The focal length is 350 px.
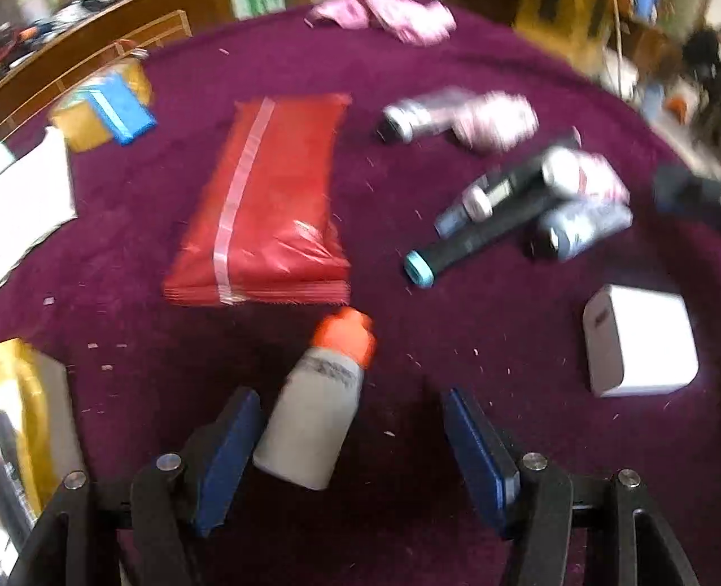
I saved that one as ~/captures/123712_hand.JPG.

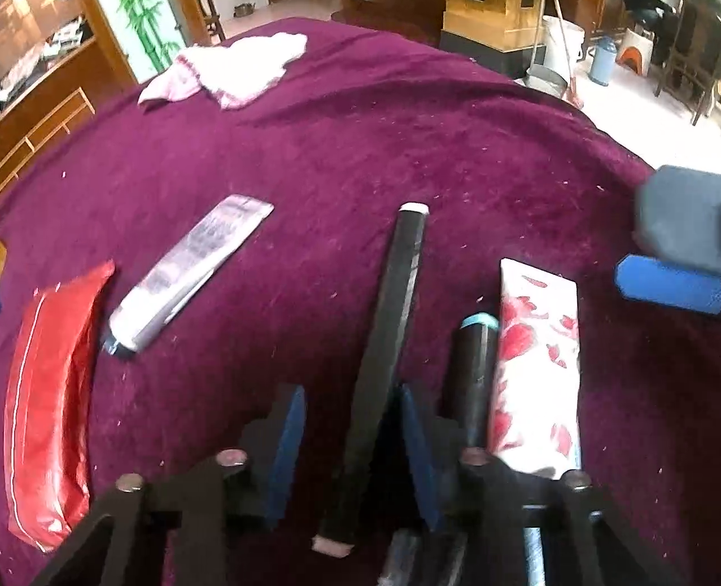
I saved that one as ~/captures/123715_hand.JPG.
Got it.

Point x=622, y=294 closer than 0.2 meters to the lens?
yes

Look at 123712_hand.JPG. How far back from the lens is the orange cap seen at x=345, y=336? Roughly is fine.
0.13 meters

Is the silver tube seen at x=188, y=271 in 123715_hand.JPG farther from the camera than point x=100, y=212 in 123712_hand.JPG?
no

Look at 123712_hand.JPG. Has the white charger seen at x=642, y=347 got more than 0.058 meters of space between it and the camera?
yes

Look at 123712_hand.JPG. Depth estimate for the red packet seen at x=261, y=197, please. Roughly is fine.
0.16 meters

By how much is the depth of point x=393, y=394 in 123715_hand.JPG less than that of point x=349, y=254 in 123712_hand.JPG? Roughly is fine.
0.05 meters

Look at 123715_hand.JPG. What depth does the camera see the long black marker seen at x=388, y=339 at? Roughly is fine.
0.13 meters

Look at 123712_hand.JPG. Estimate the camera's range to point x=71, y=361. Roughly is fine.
0.14 meters

